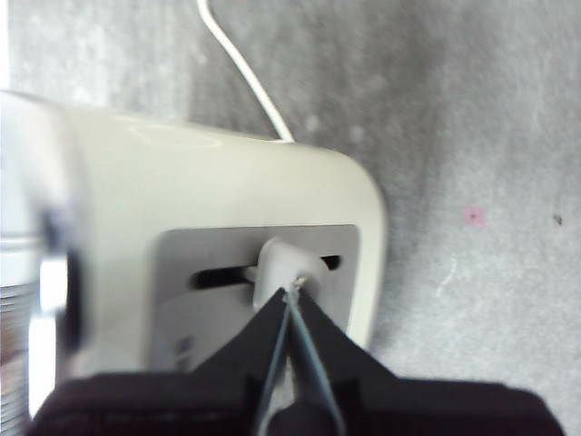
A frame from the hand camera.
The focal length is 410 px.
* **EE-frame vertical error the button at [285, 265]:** up: 0.005 m
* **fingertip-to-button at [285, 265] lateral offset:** left: 0.004 m
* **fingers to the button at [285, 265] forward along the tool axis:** 0.011 m
